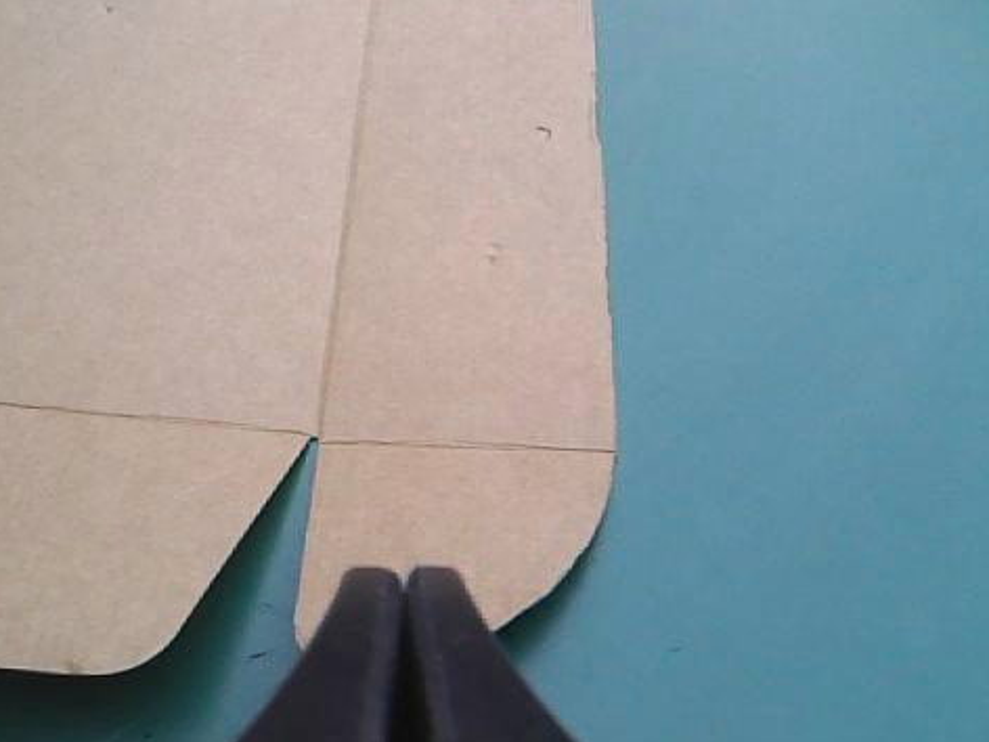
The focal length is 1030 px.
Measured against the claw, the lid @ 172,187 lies left.
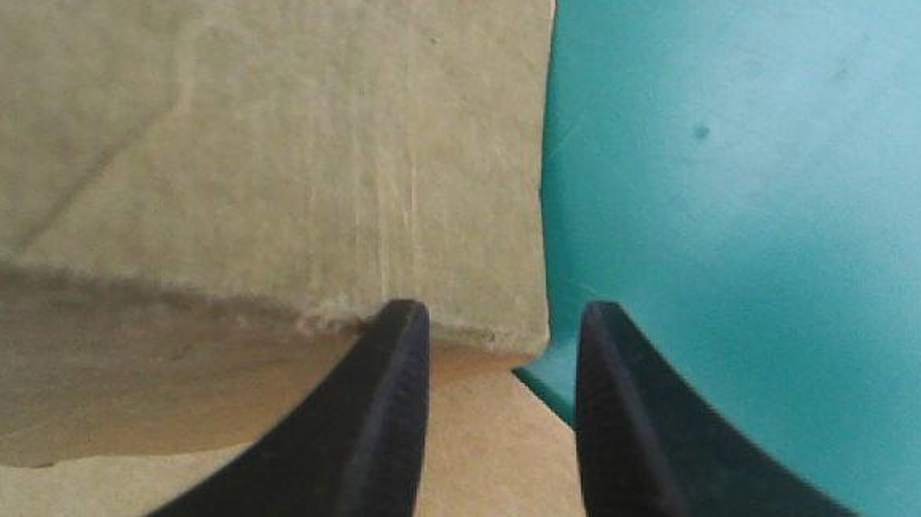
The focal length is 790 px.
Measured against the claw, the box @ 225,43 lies left.
